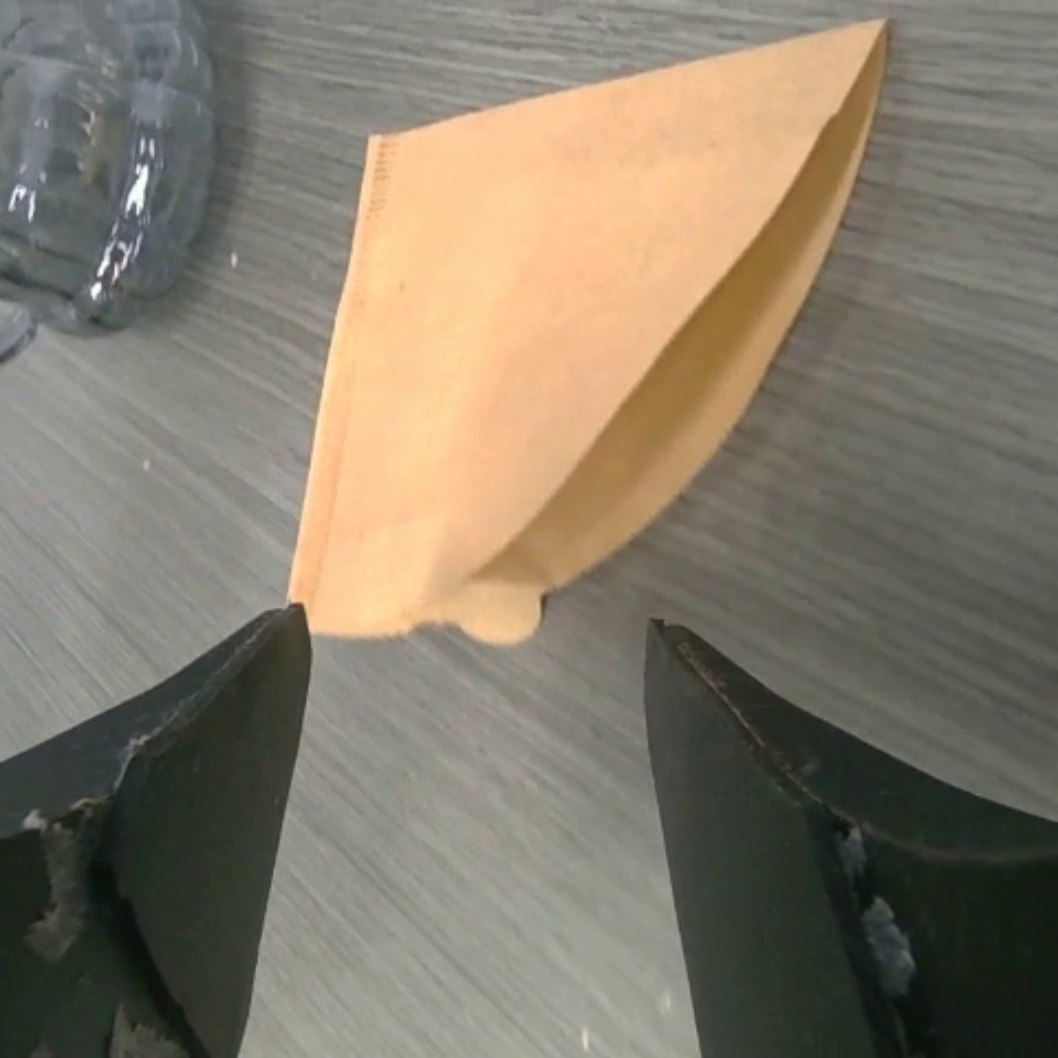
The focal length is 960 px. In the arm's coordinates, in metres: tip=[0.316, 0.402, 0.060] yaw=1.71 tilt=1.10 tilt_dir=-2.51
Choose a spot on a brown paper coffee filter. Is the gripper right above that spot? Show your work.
Brown paper coffee filter: at (598, 221)
Where the gripper would land: (624, 626)
Offset right in the picture ≈ 0.003 m
Offset up in the picture ≈ 0.073 m
Picture right, in the arm's axes = (cos(yaw), sin(yaw)) = (cos(1.71), sin(1.71)) = (-0.139, 0.990)
Picture up, in the arm's axes = (-sin(yaw), cos(yaw)) = (-0.990, -0.139)
Move = offset right × picture right + offset up × picture up = 0.003 × (-0.139, 0.990) + 0.073 × (-0.990, -0.139) = (-0.073, -0.007) m
New position = tip + move = (0.316, 0.402) + (-0.073, -0.007) = (0.243, 0.395) m
Distance to move = √((-0.073)² + (-0.007)²) = 0.073 m
Lined up (within 0.02 m)? 0.073 ≥ 0.02, so no
